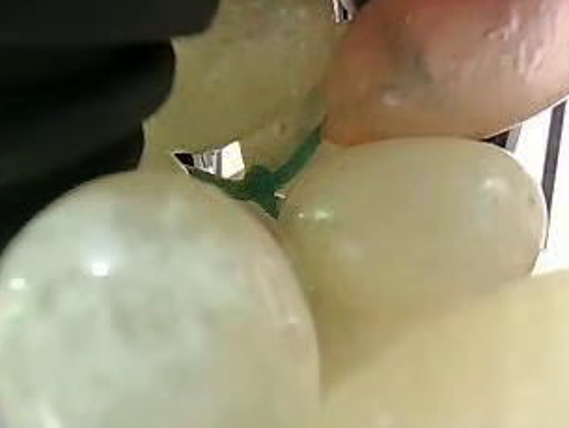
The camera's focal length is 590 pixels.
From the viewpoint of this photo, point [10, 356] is 5.8 cm away.
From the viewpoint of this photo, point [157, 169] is 7.9 cm away.
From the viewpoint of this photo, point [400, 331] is 6.3 cm away.
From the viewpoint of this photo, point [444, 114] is 7.5 cm away.
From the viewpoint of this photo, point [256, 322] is 5.4 cm away.
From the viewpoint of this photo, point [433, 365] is 5.3 cm away.
